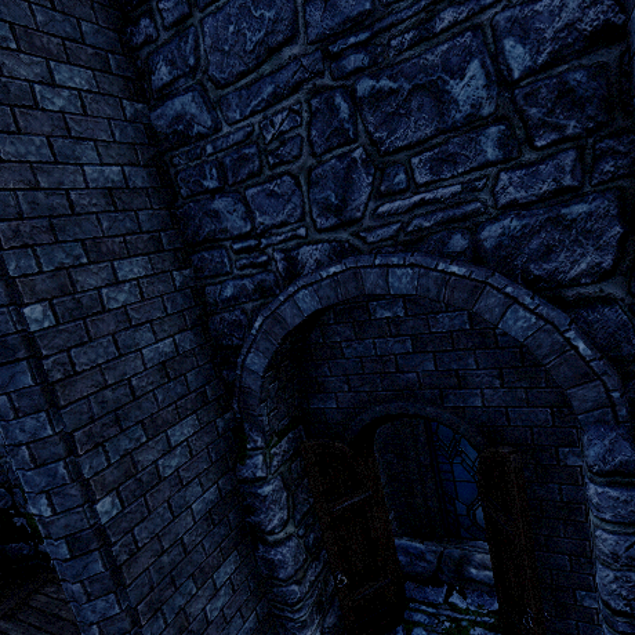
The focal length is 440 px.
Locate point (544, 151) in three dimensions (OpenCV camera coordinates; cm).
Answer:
(141, -103, 272)

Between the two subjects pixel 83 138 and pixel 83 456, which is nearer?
pixel 83 456

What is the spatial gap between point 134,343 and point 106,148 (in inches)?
63.1

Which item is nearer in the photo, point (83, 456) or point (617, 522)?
point (617, 522)

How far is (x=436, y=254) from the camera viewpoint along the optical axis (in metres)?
3.18

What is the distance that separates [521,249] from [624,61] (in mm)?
1136

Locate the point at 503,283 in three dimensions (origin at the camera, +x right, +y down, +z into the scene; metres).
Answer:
(1.26, -0.23, 2.95)

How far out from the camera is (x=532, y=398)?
379 cm

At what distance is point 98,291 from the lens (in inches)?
137

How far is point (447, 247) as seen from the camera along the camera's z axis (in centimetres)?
314

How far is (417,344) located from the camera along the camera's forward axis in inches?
164

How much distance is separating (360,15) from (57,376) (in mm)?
3242

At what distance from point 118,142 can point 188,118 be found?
2.05 ft

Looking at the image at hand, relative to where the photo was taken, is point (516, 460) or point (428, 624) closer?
point (516, 460)

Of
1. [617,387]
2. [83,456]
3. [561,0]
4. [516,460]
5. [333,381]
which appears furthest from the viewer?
[333,381]

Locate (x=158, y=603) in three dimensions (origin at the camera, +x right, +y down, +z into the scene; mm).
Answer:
(-1300, 2352, 3616)

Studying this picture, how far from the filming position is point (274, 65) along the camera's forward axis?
3.42 meters

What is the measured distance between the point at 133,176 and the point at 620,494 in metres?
4.43

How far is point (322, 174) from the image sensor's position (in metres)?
3.46

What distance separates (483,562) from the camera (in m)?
5.66

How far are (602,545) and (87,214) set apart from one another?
4.47 m

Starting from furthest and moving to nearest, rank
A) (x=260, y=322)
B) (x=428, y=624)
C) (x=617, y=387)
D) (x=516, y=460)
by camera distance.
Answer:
(x=428, y=624) → (x=260, y=322) → (x=516, y=460) → (x=617, y=387)

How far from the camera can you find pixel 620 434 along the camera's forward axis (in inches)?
112
